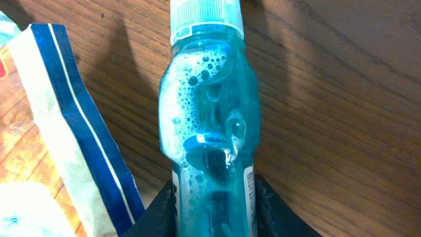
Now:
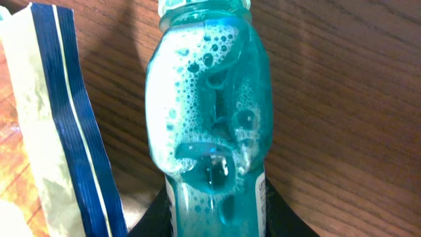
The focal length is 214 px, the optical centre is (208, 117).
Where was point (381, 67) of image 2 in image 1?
[386, 120]
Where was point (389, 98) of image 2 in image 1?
[394, 149]
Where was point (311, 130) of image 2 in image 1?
[320, 177]
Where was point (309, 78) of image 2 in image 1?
[318, 128]
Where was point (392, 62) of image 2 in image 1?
[396, 116]
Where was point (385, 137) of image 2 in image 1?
[391, 186]
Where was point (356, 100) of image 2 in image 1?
[362, 150]
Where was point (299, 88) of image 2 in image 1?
[309, 137]
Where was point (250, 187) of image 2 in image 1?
moved
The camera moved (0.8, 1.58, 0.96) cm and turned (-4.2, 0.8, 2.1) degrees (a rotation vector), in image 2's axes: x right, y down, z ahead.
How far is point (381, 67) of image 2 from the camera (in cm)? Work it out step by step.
In image 1: (386, 120)
Lens distortion: small
Corrected for the turn = (386, 120) rotated by (4.2, -0.8, -2.1) degrees = (381, 98)
Parallax in y = 98 - 67 = 31 px
Pixels from centre = 98 - 117 = -19 px
Depth = (focal length * move down - pixels from centre * move ahead) / parallax = (214 * 1.58 - (-19) * 0.96) / 31 = (338.12 - (-18.24)) / 31 = 356.36 / 31 = 11.5 cm
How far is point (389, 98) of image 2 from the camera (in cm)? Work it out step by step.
In image 1: (394, 149)
Lens distortion: small
Corrected for the turn = (394, 149) rotated by (4.2, -0.8, -2.1) degrees = (388, 126)
Parallax in y = 126 - 98 = 28 px
Pixels from centre = 126 - 117 = 9 px
Depth = (focal length * move down - pixels from centre * move ahead) / parallax = (214 * 1.58 - 9 * 0.96) / 28 = (338.12 - 8.64) / 28 = 329.48 / 28 = 11.8 cm
